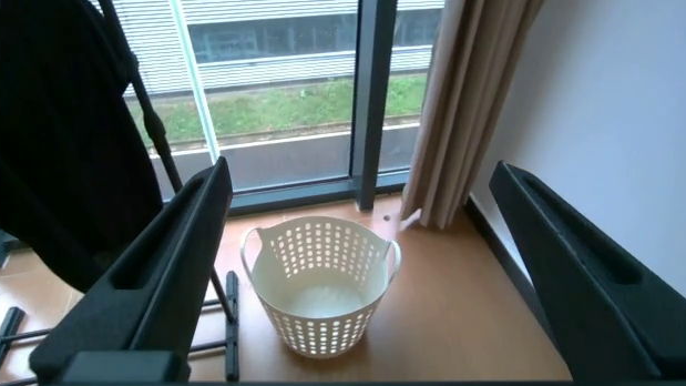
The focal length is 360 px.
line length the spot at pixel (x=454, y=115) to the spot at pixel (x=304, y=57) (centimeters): 61
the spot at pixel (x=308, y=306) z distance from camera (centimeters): 139
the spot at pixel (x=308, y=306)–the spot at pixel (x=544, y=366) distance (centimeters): 85
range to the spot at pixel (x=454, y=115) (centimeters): 128
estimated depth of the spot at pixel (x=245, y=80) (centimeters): 139
